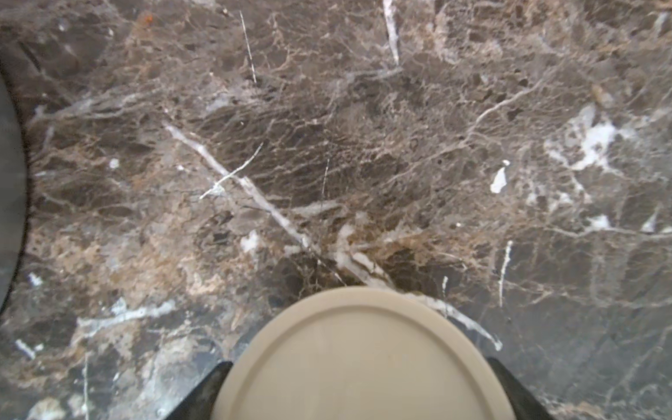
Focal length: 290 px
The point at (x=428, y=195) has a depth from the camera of 12.7 cm.
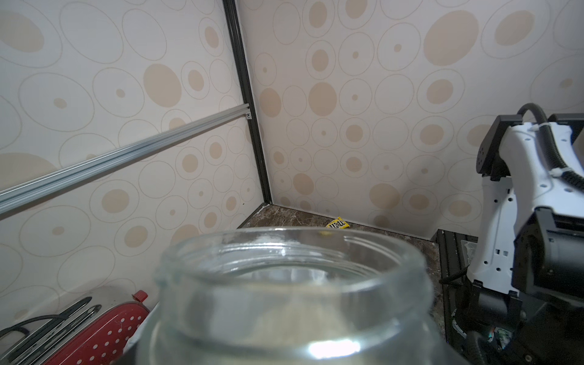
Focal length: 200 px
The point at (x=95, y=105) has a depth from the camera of 46.8 cm.
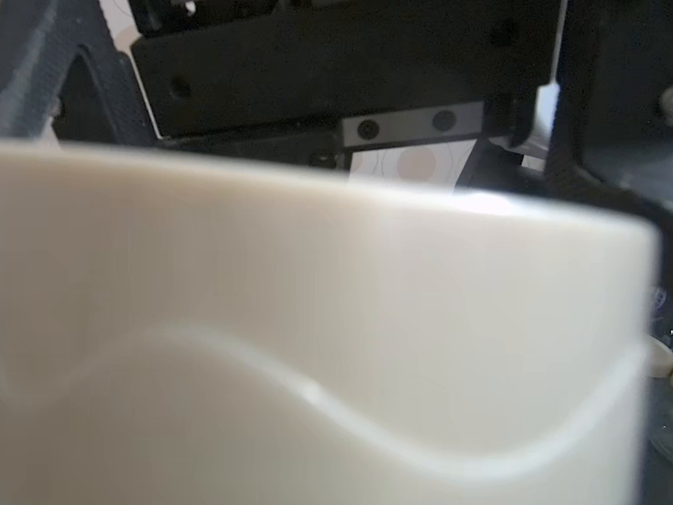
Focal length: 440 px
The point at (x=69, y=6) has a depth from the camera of 7.4 cm.
